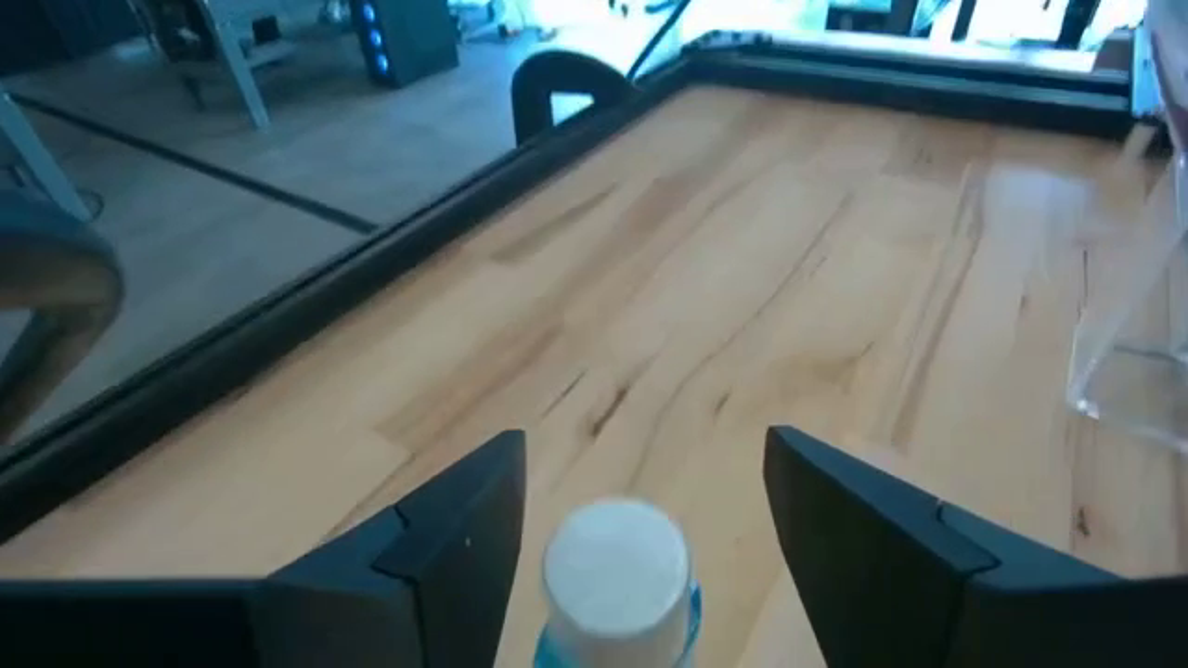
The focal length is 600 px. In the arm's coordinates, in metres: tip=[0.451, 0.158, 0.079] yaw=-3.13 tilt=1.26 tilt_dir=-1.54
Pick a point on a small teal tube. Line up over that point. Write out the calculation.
Small teal tube: pixel (622, 576)
Spot straight below the gripper: (655, 661)
Offset right in the image ≈ -0.006 m
Offset up in the image ≈ -0.027 m (as if seen from straight overhead; perspective puts the point's pixel above the landing spot)
Image right, in the arm's axes = (cos(yaw), sin(yaw)) = (cos(-3.13), sin(-3.13)) = (-1.000, -0.012)
Image up, in the arm's axes = (-sin(yaw), cos(yaw)) = (0.012, -1.000)
Move = offset right × image right + offset up × image up = -0.006 × (-1.000, -0.012) + (-0.027) × (0.012, -1.000) = (0.006, 0.027) m
New position = tip + move = (0.451, 0.158) + (0.006, 0.027) = (0.457, 0.185) m
Length of the move = √(0.006² + 0.027²) = 0.028 m
Lined up before the move (within 0.02 m)? 0.028 ≥ 0.02, so no
